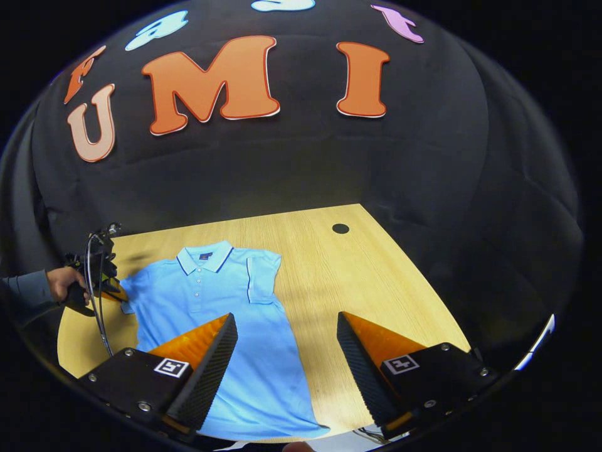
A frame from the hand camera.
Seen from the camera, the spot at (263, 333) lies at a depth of 32.6 centimetres.
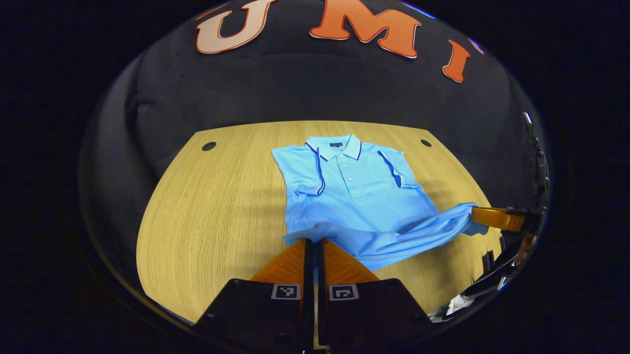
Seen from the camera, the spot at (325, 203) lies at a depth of 31.0 centimetres.
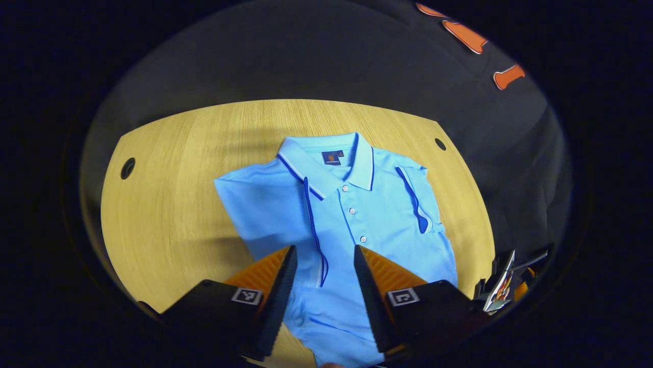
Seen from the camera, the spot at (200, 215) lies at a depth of 17.2 centimetres.
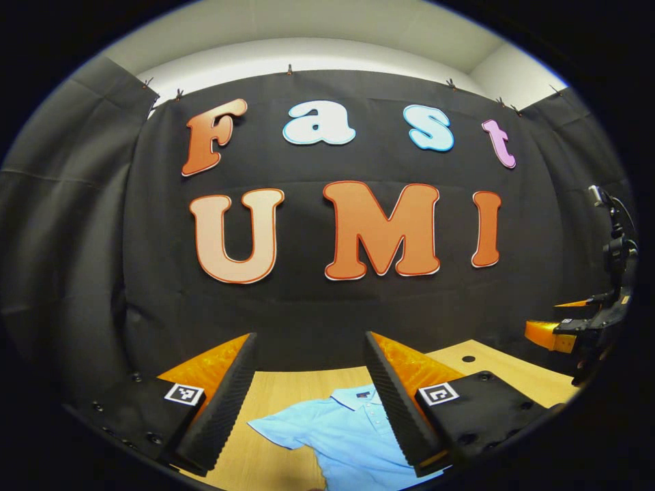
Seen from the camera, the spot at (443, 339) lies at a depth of 63.0 centimetres.
